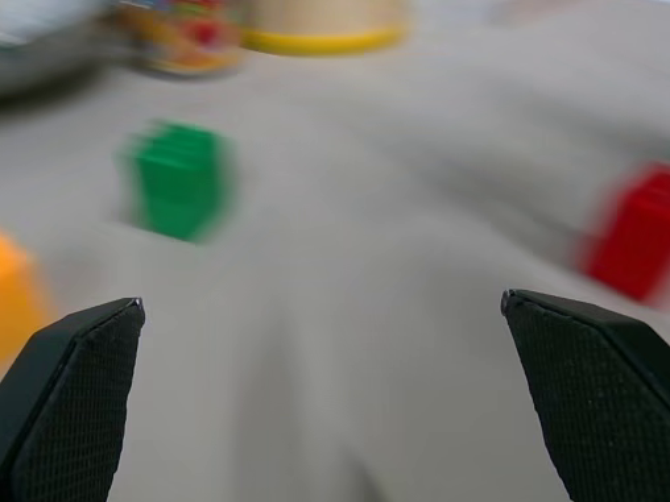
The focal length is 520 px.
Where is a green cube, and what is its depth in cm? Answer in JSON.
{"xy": [176, 166], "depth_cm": 20.2}
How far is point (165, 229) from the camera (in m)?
0.224
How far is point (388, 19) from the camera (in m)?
0.408
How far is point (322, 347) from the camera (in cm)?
17.3
